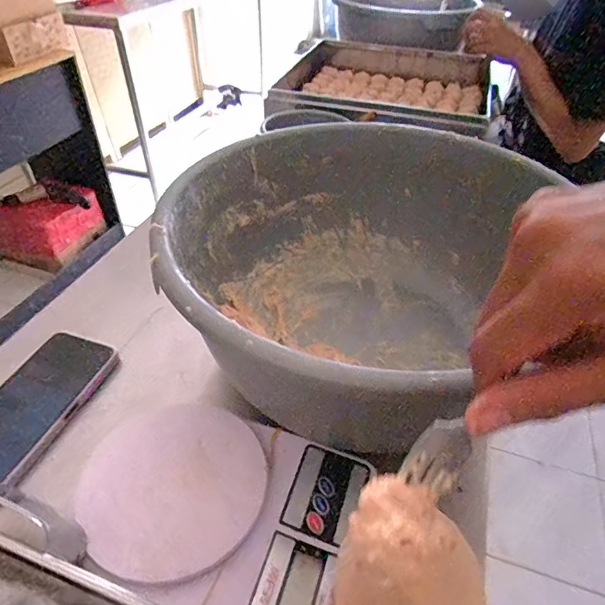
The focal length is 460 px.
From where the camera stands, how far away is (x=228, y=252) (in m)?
0.497

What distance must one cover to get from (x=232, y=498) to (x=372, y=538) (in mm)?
184

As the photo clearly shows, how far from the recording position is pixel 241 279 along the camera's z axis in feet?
1.701

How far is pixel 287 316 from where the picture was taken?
0.518 m

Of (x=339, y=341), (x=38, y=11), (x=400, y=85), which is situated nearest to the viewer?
(x=339, y=341)

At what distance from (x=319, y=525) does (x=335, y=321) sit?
231mm

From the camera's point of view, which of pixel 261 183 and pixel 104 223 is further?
pixel 104 223

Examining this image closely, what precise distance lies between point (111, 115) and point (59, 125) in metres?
0.748

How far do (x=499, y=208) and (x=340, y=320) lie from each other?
213 millimetres

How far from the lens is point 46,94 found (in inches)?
57.85

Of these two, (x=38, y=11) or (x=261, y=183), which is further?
(x=38, y=11)

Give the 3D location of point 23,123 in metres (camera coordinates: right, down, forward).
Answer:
(-0.875, -0.562, 1.428)

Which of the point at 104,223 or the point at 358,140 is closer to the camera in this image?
the point at 358,140

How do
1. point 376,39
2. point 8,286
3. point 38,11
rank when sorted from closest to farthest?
point 376,39, point 38,11, point 8,286

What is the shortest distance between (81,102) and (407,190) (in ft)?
4.974

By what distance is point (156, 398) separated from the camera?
16.36 inches

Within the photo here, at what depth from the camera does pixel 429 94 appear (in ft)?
3.350

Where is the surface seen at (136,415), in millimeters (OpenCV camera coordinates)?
(-146, 100, 401)

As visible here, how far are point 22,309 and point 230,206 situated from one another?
1.542 meters

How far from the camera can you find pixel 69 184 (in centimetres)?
171.0

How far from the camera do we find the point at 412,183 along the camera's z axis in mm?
539

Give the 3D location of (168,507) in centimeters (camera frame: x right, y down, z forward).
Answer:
(-9.6, 14.8, 32.9)

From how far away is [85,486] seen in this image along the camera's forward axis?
334mm
